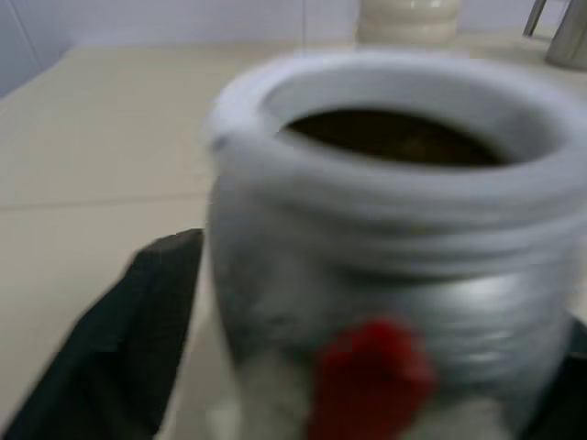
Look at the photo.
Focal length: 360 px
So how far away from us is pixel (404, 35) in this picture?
~377 mm

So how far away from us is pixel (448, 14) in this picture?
~358 mm

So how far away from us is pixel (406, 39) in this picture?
~377 mm

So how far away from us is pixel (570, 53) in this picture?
~443 mm

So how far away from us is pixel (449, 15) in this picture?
~358 mm

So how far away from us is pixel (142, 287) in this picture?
~65 mm

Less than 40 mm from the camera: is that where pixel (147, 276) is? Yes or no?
No

